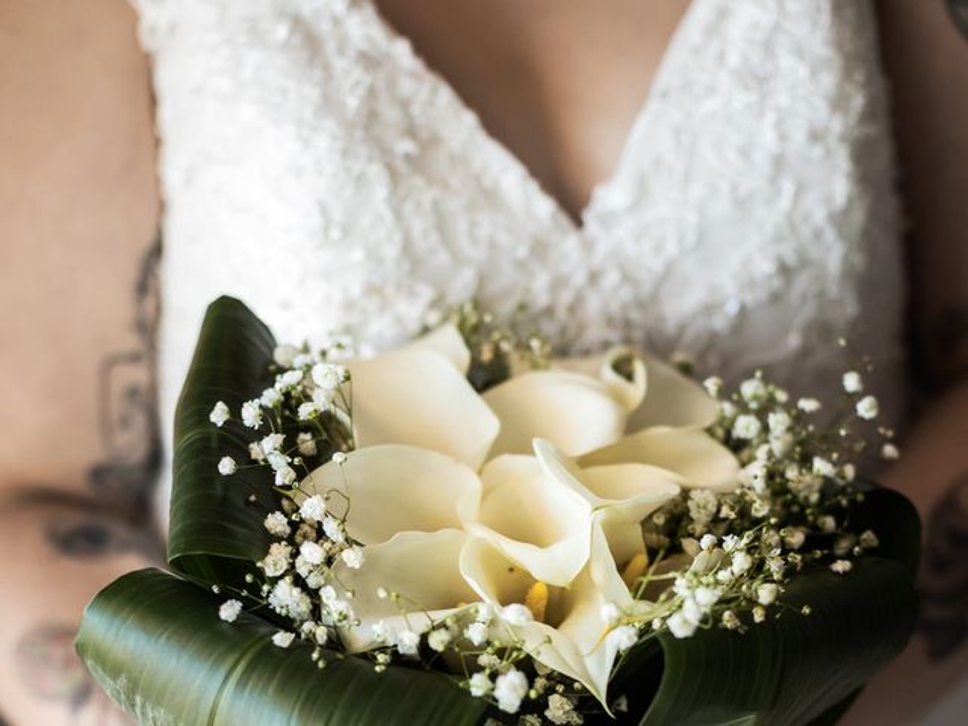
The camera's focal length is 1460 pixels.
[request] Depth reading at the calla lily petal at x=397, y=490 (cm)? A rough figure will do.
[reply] 51
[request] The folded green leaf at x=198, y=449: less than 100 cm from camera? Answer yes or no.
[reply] Yes
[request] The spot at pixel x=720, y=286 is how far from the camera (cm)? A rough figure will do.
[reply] 75
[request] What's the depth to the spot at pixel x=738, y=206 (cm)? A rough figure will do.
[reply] 74
